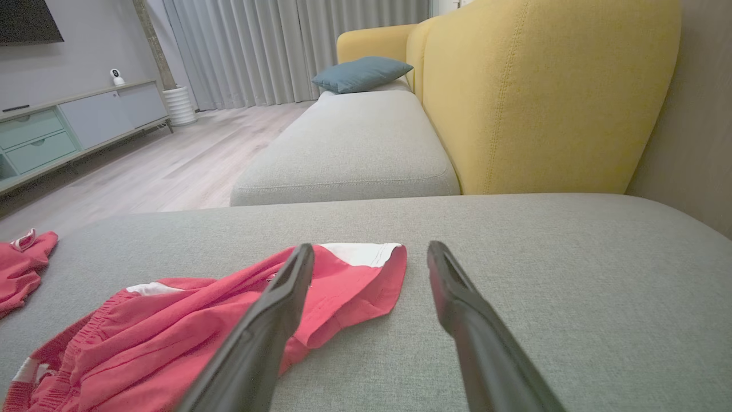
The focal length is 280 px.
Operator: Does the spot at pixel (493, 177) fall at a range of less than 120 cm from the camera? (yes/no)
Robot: yes
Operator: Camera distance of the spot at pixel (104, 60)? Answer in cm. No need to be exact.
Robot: The camera is 238 cm from the spot at pixel (104, 60).
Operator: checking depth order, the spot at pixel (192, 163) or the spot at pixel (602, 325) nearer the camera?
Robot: The spot at pixel (602, 325) is nearer the lens.
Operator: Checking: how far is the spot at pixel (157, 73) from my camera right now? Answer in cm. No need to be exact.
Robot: Roughly 286 cm from the viewpoint.
